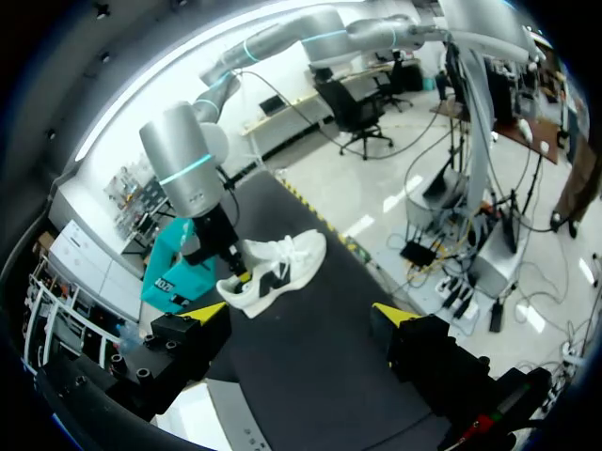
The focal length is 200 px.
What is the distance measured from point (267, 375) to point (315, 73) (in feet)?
7.135

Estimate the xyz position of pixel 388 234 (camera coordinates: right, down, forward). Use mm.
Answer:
(623, 27, 1321)

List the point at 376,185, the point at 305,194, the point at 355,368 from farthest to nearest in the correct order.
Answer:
1. the point at 305,194
2. the point at 376,185
3. the point at 355,368

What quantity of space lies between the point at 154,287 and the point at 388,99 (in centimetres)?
397.7

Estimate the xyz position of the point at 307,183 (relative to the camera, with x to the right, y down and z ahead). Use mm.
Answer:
(65, -538, 2235)

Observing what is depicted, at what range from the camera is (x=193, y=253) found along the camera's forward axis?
31.3 cm

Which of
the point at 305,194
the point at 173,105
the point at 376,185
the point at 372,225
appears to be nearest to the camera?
the point at 173,105

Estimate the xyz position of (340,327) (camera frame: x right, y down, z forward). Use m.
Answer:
(0.080, 0.197, 0.365)

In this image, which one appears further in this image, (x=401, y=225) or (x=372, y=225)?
(x=372, y=225)

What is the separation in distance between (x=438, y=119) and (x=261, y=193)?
9.048 feet

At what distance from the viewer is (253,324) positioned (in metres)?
0.456

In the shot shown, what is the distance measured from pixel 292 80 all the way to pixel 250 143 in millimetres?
1317

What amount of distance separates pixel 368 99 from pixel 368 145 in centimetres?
71.6

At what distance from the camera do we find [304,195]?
209.9 cm

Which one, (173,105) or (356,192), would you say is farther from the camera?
(356,192)

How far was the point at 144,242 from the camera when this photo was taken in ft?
9.622

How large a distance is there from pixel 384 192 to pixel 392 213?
0.922 feet

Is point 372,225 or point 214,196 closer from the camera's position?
point 214,196

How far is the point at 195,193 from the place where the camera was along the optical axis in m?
0.267

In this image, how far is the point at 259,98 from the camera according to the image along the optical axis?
8.614 feet

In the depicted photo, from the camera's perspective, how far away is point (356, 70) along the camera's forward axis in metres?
2.831

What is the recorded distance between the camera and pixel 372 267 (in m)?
1.209

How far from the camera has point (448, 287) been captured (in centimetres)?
78.2
